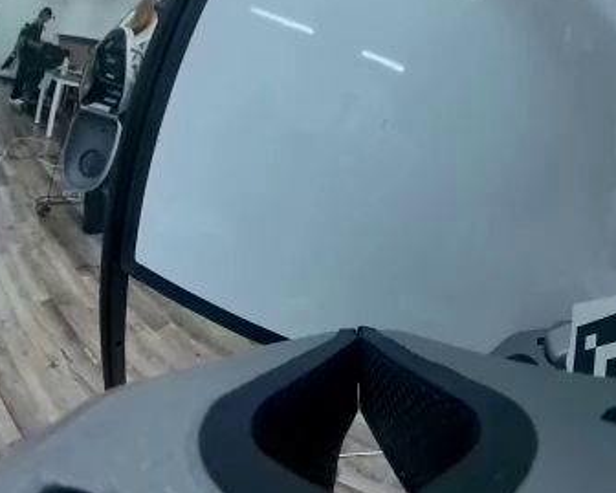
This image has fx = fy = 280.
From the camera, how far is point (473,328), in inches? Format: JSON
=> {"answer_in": 9.4}
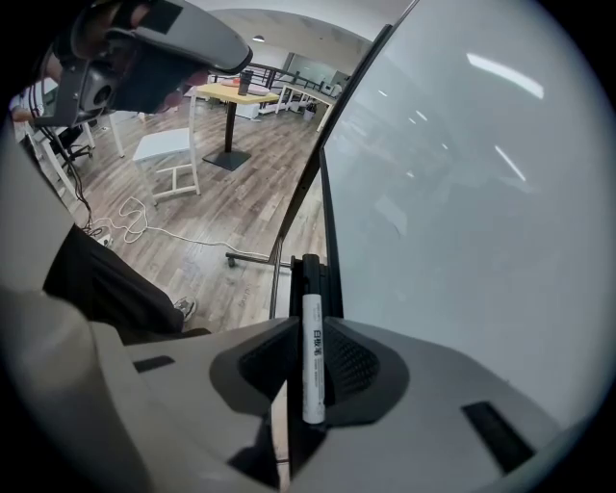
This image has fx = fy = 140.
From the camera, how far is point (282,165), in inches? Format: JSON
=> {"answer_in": 65.4}
